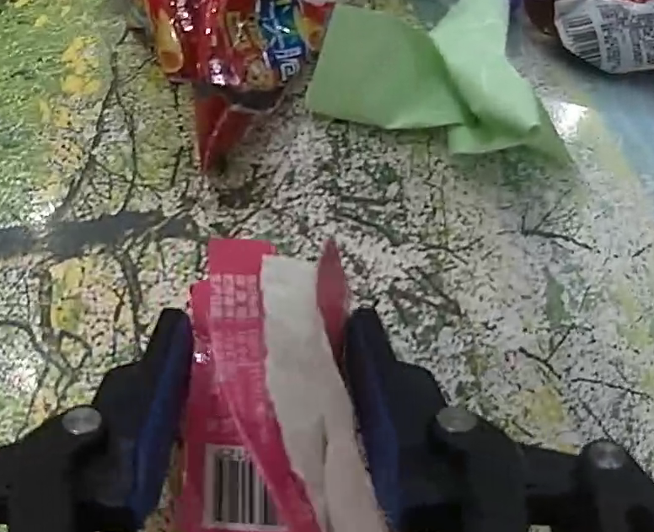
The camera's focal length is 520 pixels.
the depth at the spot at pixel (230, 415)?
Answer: 0.101 meters
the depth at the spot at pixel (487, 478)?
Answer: 0.070 meters
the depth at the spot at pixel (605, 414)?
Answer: 0.135 meters
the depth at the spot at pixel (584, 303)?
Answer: 0.152 meters
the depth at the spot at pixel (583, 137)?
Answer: 0.189 meters
